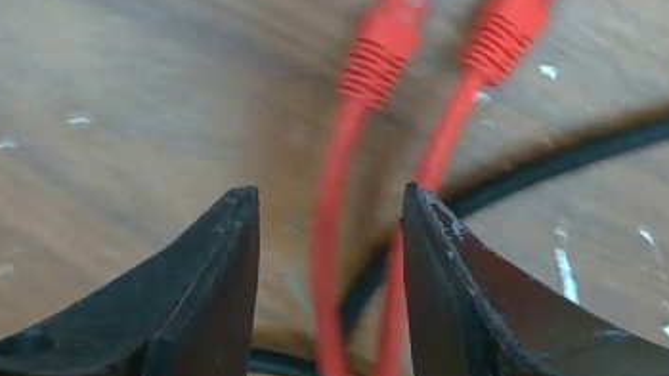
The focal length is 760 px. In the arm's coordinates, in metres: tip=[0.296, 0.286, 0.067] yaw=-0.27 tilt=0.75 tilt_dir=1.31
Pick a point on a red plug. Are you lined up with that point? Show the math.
Red plug: at (520, 2)
Spot straight below the gripper: (331, 157)
Error right in the image ≈ 0.047 m
Error up in the image ≈ 0.040 m
Image right, in the arm's axes = (cos(yaw), sin(yaw)) = (cos(-0.27), sin(-0.27)) = (0.964, -0.267)
Image up, in the arm's axes = (-sin(yaw), cos(yaw)) = (0.267, 0.964)
Move = error right × image right + error up × image up = 0.047 × (0.964, -0.267) + 0.040 × (0.267, 0.964) = (0.056, 0.026) m
Goal = tip + move = (0.296, 0.286) + (0.056, 0.026) = (0.352, 0.312) m
Distance to move = √(0.056² + 0.026²) = 0.062 m
Lined up (within 0.02 m)? 0.062 ≥ 0.02, so no
